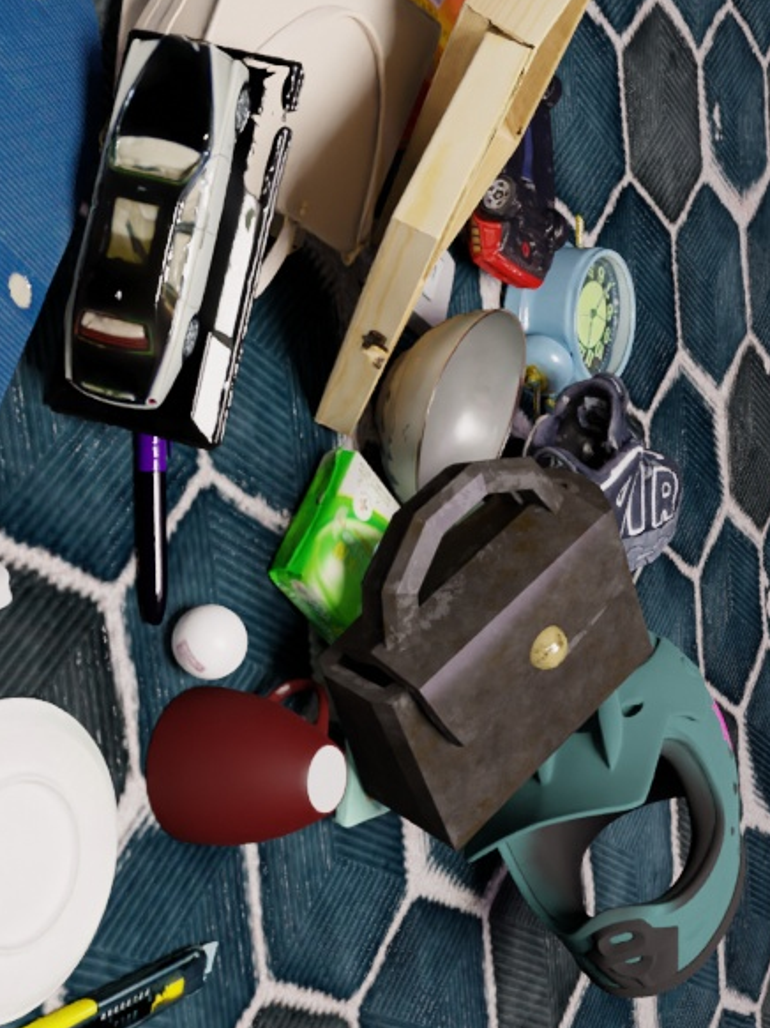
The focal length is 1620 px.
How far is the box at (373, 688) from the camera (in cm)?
100.0
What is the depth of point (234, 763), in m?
0.838
